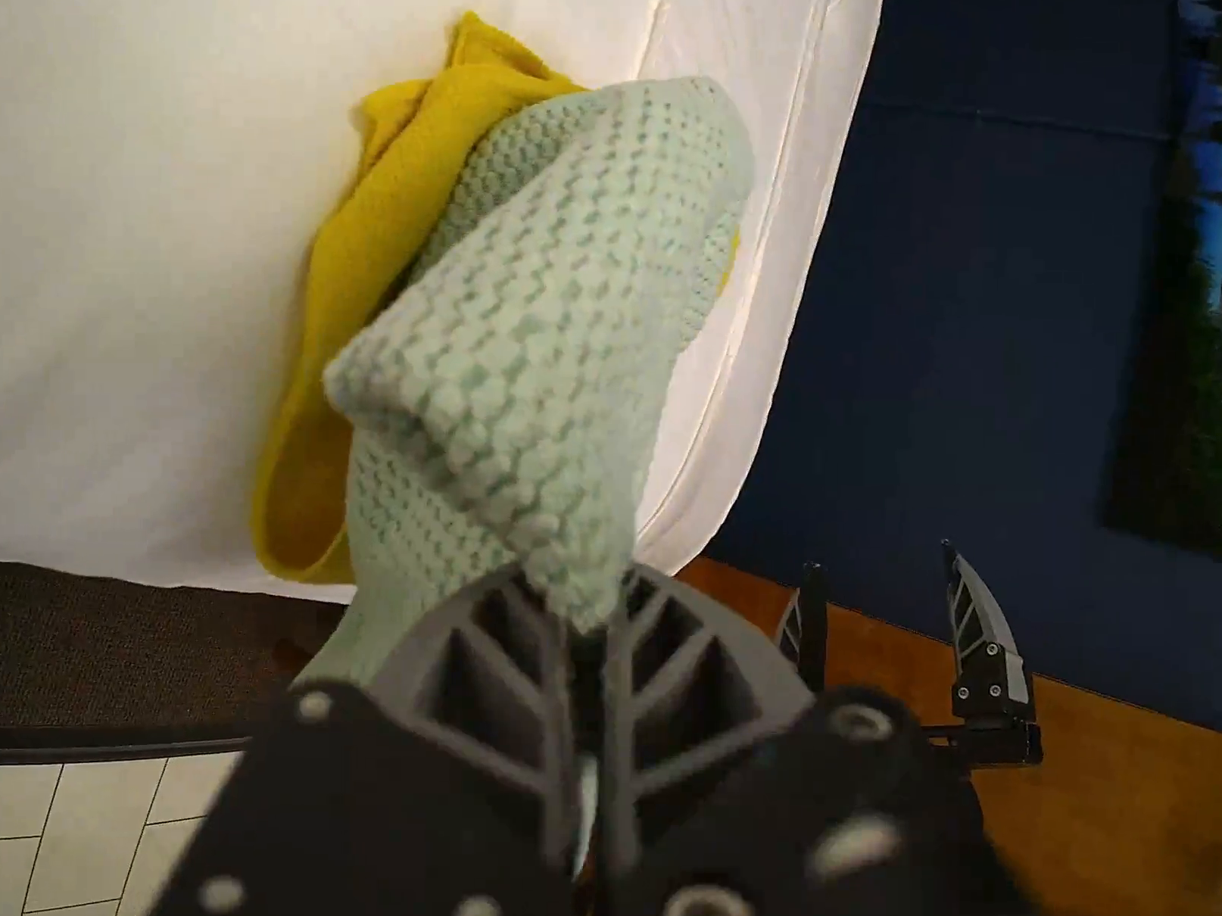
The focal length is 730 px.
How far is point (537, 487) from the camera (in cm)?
10.7
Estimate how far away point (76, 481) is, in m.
0.14
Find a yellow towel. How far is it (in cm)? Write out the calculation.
Pixel: (430, 121)
Edge pixels: (258, 554), (502, 31)
Size in the image = sqrt((502 - 258)**2 + (554 - 31)**2) = 577 px
Physical size ~ 14.5 cm
Distance = focal length * physical size / size in the image = 730 * 14.5 / 577 = 18.3 cm
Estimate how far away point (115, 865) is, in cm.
105.3
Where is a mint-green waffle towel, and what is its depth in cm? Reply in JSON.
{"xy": [504, 393], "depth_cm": 10.9}
